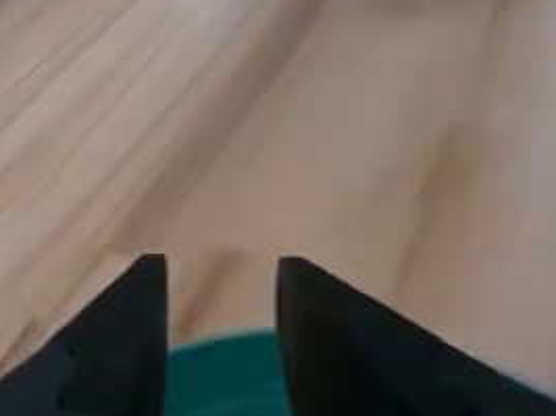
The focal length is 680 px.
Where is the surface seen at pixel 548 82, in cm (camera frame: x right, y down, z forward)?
(16.4, -7.8, 44.2)

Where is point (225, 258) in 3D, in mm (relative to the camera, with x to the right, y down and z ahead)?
(-26, 25, 329)

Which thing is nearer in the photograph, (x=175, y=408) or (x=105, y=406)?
(x=105, y=406)

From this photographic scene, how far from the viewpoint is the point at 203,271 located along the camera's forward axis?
323 mm

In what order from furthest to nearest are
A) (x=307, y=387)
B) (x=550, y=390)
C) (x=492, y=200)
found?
(x=492, y=200) → (x=550, y=390) → (x=307, y=387)

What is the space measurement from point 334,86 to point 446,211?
0.120 metres

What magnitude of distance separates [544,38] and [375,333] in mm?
447

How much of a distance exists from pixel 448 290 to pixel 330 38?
22.1 centimetres

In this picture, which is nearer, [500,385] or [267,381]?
[500,385]

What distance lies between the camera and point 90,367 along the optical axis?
0.066 m

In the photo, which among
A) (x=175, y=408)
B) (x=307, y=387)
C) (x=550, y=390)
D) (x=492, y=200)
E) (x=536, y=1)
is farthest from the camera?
(x=536, y=1)

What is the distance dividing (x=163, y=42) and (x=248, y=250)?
204 millimetres

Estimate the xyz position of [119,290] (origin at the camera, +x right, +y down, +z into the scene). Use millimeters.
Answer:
(-21, 11, 88)

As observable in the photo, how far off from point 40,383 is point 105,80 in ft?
1.300

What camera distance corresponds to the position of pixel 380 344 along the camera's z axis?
0.077 meters

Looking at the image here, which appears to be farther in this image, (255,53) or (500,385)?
(255,53)

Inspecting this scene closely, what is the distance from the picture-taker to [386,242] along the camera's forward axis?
1.121ft

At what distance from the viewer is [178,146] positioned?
38.7cm

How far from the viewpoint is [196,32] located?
1.570 feet

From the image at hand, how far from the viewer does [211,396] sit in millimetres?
248

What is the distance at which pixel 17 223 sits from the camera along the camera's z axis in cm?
33.7

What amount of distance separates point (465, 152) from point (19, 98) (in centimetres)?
27.3

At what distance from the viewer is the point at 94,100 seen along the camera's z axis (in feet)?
1.364
